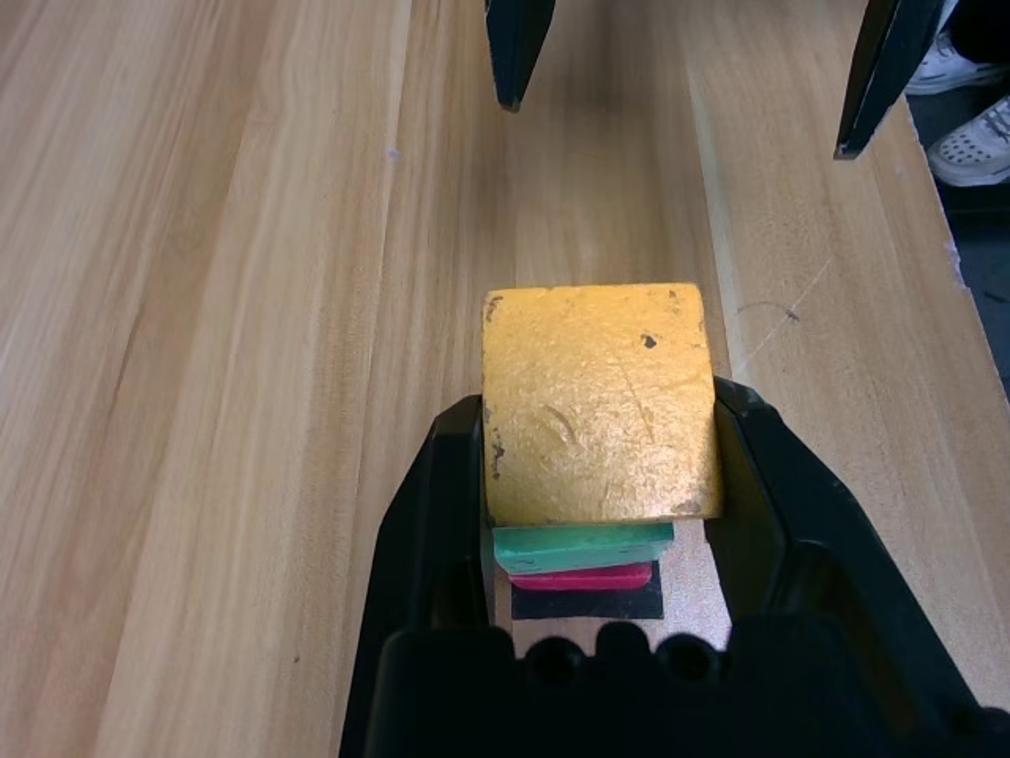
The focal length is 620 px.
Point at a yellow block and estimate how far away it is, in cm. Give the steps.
Pixel: (597, 371)
Edge pixels: (595, 286), (603, 521)
Apparent size = sqrt((603 - 595)^2 + (521 - 286)^2) = 235 px
Actual size ≈ 3.9 cm
Distance from the camera = focal length * actual size / apparent size = 620 * 3.9 / 235 = 10.3 cm
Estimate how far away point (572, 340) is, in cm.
10.4
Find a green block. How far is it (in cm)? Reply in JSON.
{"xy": [524, 548], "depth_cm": 11.8}
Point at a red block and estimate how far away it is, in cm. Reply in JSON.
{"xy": [616, 577], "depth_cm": 17.3}
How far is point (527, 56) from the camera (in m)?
0.145
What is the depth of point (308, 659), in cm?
20.6
